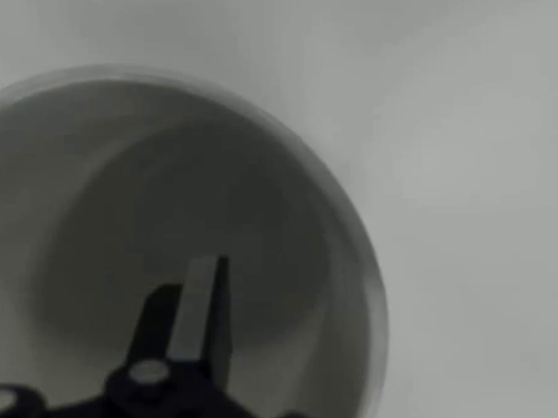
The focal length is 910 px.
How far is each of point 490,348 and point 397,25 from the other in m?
0.096

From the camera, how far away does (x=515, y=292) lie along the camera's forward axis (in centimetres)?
25.7

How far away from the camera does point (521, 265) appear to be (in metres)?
0.255

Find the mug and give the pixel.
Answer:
[178, 196]

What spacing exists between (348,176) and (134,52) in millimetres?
69

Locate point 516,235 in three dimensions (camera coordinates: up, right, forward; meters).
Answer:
(-0.007, 0.067, 0.254)

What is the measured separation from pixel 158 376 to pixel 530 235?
0.531 ft

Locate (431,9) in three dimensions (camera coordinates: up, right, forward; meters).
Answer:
(0.055, 0.042, 0.245)

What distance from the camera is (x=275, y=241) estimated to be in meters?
0.250

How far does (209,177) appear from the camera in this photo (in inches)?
9.77

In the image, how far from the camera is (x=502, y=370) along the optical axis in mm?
261

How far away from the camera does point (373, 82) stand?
25.0 cm

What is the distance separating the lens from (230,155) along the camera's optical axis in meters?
0.247

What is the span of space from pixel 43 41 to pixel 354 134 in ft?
0.299

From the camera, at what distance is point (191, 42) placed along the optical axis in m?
0.253
